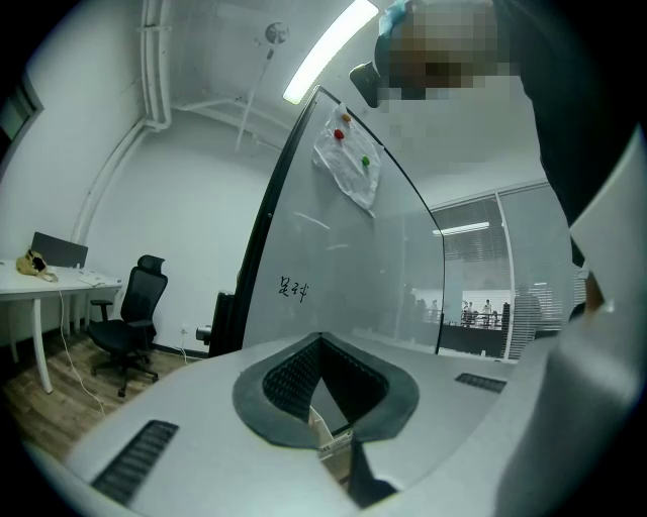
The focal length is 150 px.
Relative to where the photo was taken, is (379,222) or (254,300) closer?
(254,300)

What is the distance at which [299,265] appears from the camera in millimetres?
227

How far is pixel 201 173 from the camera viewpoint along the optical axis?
5.226ft

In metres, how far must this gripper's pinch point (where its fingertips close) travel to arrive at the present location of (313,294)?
0.130

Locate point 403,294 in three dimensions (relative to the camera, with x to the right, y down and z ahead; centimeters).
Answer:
(26.3, 11.3, 44.7)

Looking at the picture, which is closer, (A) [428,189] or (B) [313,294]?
(B) [313,294]

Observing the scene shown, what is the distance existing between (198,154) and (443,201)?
10.832 feet

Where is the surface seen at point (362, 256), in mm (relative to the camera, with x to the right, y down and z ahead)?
(88, -4, 321)

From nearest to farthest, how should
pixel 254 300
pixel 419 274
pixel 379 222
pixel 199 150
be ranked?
pixel 254 300
pixel 379 222
pixel 419 274
pixel 199 150

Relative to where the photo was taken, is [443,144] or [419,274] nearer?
[419,274]

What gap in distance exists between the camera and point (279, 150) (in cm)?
223.0

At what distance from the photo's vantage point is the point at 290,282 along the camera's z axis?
215mm

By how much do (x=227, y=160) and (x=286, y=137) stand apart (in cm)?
96.2

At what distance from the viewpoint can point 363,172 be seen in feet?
1.152

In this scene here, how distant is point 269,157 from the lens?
2.187m

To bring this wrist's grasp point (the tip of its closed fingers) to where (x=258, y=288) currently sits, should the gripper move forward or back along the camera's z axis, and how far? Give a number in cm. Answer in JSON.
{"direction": "forward", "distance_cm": 7.7}

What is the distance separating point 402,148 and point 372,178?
256.0 centimetres

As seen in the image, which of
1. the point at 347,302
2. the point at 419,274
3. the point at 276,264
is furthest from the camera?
the point at 419,274

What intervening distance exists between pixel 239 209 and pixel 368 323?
7.228ft

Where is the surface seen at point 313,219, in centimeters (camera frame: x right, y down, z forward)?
(-1.3, -6.5, 24.7)

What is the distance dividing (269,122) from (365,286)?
2670mm

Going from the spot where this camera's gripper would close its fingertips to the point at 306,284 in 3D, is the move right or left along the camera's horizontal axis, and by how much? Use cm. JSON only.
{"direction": "left", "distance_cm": 3.1}

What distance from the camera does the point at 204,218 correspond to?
1654 mm

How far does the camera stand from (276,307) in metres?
0.200

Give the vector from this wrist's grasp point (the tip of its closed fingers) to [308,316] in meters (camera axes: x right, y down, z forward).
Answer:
(-0.028, 0.037, 0.120)

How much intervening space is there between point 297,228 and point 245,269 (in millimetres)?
97

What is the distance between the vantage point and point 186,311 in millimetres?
1480
